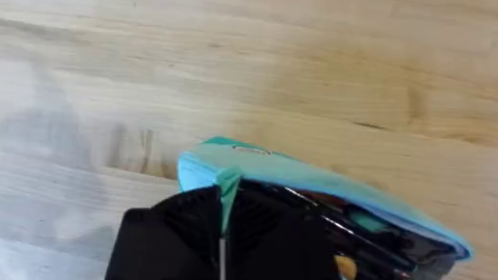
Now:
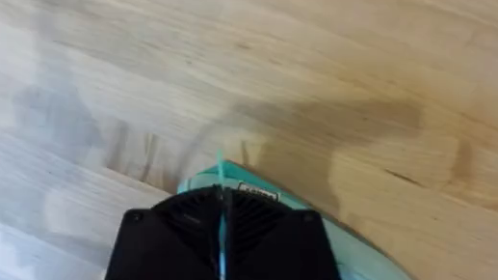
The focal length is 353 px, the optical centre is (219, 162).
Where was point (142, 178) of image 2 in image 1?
[141, 170]
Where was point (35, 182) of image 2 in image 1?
[40, 193]
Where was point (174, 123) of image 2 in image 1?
[165, 116]
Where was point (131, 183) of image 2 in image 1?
[132, 177]
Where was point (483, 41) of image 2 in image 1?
[401, 11]
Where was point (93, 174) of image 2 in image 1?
[96, 175]
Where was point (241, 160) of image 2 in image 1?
[229, 137]
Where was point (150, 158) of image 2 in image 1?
[148, 151]
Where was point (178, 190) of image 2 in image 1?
[177, 174]
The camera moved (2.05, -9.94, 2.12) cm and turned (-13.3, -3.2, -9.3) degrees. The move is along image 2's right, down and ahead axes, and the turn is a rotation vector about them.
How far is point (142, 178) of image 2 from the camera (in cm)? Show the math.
Same point in image 1: (141, 170)
Lens distortion: small
Without the rotation = (141, 170) rotated by (13.3, 3.2, 9.3) degrees = (166, 76)
Parallax in y = 76 - 178 = -102 px
Pixels from centre = 76 - 162 = -86 px
Depth = (focal length * move down - pixels from centre * move ahead) / parallax = (353 * (-9.94) - (-86) * 2.12) / (-102) = (-3508.82 - (-182.32)) / (-102) = -3326.5 / (-102) = 32.6 cm
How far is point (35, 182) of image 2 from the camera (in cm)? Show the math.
Same point in image 1: (40, 193)
Lens distortion: small
Without the rotation = (40, 193) rotated by (13.3, 3.2, 9.3) degrees = (66, 84)
Parallax in y = 84 - 182 = -98 px
Pixels from centre = 84 - 162 = -78 px
Depth = (focal length * move down - pixels from centre * move ahead) / parallax = (353 * (-9.94) - (-78) * 2.12) / (-98) = (-3508.82 - (-165.36)) / (-98) = -3343.46 / (-98) = 34.1 cm
